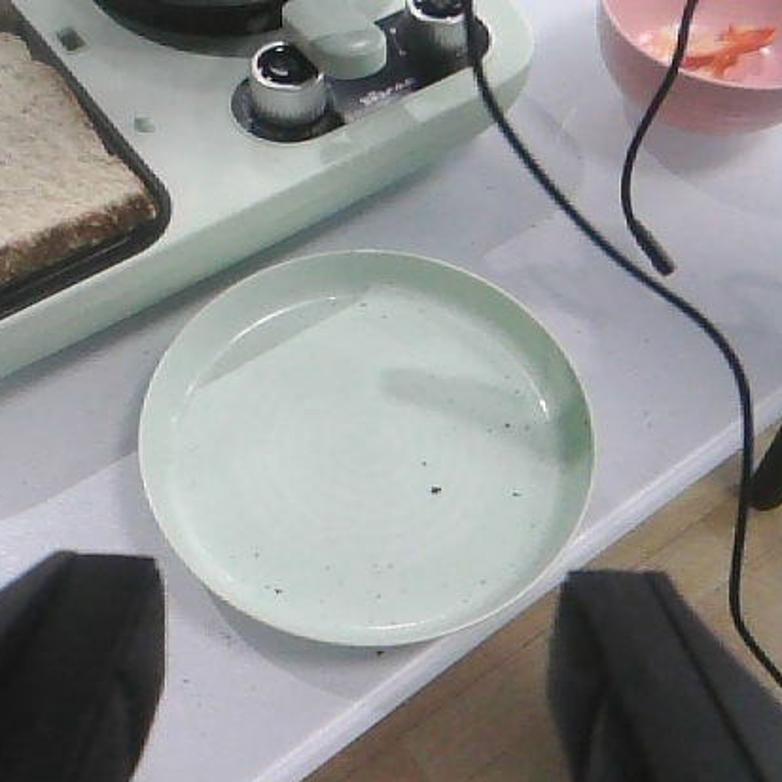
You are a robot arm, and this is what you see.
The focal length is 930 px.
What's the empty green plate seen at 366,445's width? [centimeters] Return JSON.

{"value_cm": 18.5}

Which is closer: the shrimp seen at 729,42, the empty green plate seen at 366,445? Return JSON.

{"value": "empty green plate"}

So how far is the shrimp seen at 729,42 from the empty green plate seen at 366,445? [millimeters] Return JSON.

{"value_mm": 308}

